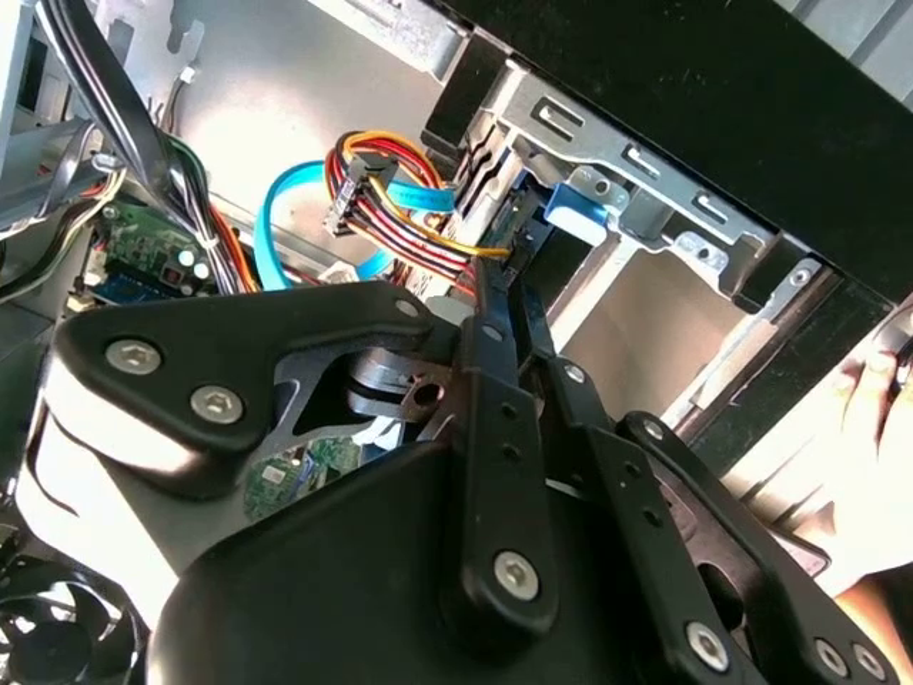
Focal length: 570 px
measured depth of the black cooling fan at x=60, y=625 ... 31.8 centimeters.
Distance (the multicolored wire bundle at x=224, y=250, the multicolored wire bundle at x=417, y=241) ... 12.1 centimeters.
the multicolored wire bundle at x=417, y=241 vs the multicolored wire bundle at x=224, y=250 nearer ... The multicolored wire bundle at x=417, y=241.
